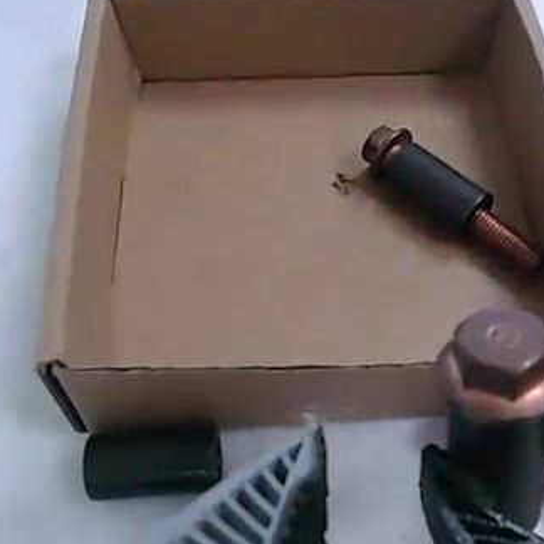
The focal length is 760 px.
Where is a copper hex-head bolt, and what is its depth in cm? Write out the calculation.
Position in the image: (450, 200)
Edges: (367, 136), (540, 270)
Span in the image = √((540 - 367)² + (270 - 136)²) = 219 px
Physical span ≈ 7.5 cm
Depth = focal length × physical span / span in the image = 760 × 7.5 / 219 = 26.0 cm
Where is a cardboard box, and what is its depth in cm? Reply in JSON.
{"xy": [234, 292], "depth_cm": 24.2}
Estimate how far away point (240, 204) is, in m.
0.261
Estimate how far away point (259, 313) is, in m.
0.239
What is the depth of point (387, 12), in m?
0.282
